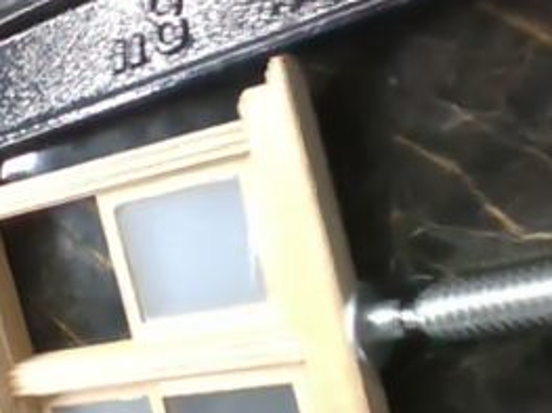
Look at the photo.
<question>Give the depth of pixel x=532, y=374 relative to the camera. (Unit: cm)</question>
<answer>25.9 centimetres.</answer>
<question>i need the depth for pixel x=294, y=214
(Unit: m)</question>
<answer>0.264 metres.</answer>
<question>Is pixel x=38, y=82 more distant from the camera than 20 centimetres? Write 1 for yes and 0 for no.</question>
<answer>1</answer>
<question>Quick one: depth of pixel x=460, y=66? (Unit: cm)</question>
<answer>25.4 centimetres.</answer>
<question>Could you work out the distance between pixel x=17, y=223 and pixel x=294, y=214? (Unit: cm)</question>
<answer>11.9 centimetres.</answer>
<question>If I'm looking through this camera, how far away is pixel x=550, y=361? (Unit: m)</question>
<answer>0.256 metres.</answer>
